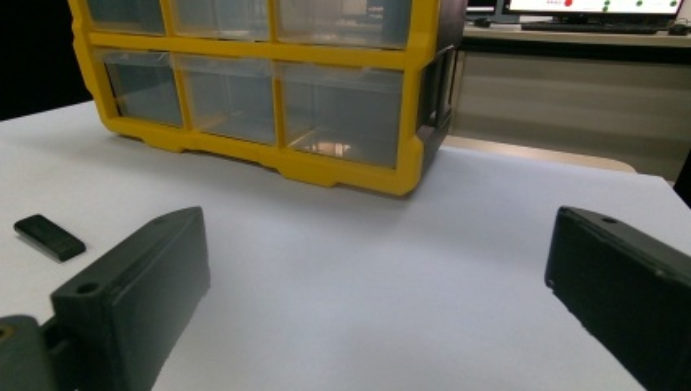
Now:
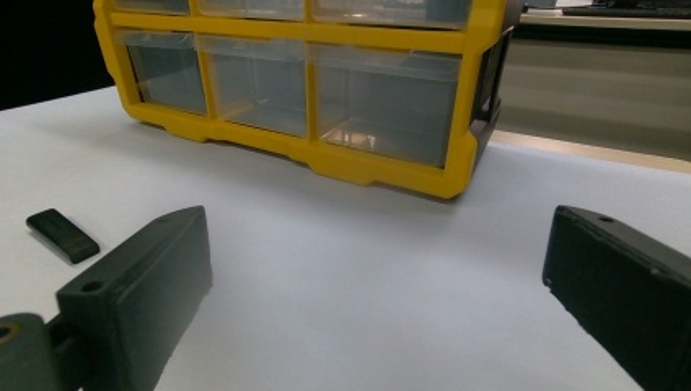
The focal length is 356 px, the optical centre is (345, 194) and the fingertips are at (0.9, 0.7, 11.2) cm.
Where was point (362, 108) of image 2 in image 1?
[326, 118]
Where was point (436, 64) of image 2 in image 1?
[384, 79]
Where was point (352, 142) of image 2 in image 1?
[319, 149]
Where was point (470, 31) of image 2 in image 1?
[408, 51]
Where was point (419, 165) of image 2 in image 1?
[375, 167]
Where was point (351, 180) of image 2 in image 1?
[316, 182]
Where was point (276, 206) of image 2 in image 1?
[248, 207]
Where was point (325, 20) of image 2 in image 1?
[288, 41]
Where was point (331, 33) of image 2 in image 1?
[294, 52]
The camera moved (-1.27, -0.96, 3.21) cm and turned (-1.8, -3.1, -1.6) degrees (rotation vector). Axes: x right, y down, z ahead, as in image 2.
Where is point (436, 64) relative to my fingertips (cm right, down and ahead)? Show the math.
In image 1: (384, 79)
Lens distortion: small
Corrected for the turn = (384, 79) rotated by (1.8, 3.1, 1.6) degrees = (408, 67)
Parallax in x = 408 - 436 = -28 px
Pixels from centre = 408 - 345 = 63 px
Depth = (focal length · move right - pixels from centre · move ahead) / parallax = (356 · (-1.27) - 63 · 3.21) / (-28) = (-452.12 - 202.23) / (-28) = -654.35 / (-28) = 23.4 cm
Right of the camera = (x - centre x) · depth / focal length = (436 - 345) · 23.4 / 356 = 6.0 cm
Down from the camera = (y - centre y) · depth / focal length = (64 - 194) · 23.4 / 356 = -8.5 cm
From the fingertips = (right, down, depth) - fingertips = (6.0, -8.5, 23.4) - (0.9, 0.7, 11.2) = (5.1, -9.2, 12.2) cm
Would closing now pinch that exact spot? no
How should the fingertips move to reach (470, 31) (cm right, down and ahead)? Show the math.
In image 1: (408, 51)
Lens distortion: small
Corrected for the turn = (408, 51) rotated by (1.8, 3.1, 1.6) degrees = (433, 38)
Parallax in x = 433 - 470 = -37 px
Pixels from centre = 433 - 345 = 88 px
Depth = (focal length · move right - pixels from centre · move ahead) / parallax = (356 · (-1.27) - 88 · 3.21) / (-37) = (-452.12 - 282.48) / (-37) = -734.6 / (-37) = 19.9 cm
Right of the camera = (x - centre x) · depth / focal length = (470 - 345) · 19.9 / 356 = 7.0 cm
Down from the camera = (y - centre y) · depth / focal length = (31 - 194) · 19.9 / 356 = -9.1 cm
From the fingertips = (right, down, depth) - fingertips = (7.0, -9.1, 19.9) - (0.9, 0.7, 11.2) = (6.1, -9.8, 8.7) cm
Would closing now pinch that exact spot? no
